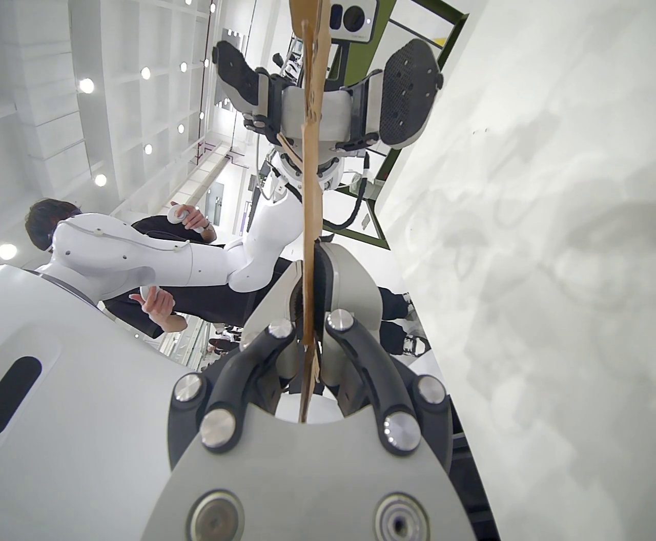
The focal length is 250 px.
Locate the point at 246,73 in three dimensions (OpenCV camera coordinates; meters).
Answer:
(-0.044, -0.124, 0.157)

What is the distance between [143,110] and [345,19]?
6.867 meters

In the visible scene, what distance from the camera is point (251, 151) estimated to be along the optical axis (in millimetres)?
6123

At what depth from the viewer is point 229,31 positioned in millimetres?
5502

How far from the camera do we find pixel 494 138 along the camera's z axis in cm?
30.3

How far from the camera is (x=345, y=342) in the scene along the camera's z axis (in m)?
0.079

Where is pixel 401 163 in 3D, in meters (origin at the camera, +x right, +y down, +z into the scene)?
(0.203, -0.231, 0.564)

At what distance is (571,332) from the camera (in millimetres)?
184

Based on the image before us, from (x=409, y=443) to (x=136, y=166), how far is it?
275.24 inches

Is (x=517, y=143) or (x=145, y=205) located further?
(x=145, y=205)

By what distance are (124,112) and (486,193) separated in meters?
6.628

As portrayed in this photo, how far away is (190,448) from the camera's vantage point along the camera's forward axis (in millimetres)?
55

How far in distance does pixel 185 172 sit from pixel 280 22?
4233 millimetres

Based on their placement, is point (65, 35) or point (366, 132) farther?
point (65, 35)

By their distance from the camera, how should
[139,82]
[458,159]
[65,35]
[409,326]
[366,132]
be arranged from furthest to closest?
[139,82] > [65,35] > [409,326] > [458,159] > [366,132]

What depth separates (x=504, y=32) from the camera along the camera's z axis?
0.305 m

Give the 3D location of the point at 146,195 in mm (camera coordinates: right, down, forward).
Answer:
(-3887, -1520, 5628)

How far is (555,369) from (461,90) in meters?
0.428

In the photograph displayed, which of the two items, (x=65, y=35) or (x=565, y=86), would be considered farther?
(x=65, y=35)

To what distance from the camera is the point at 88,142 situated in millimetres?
4379

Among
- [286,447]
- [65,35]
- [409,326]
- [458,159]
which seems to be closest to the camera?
[286,447]

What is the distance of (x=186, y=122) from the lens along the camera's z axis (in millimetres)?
6298

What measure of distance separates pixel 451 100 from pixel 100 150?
6301mm
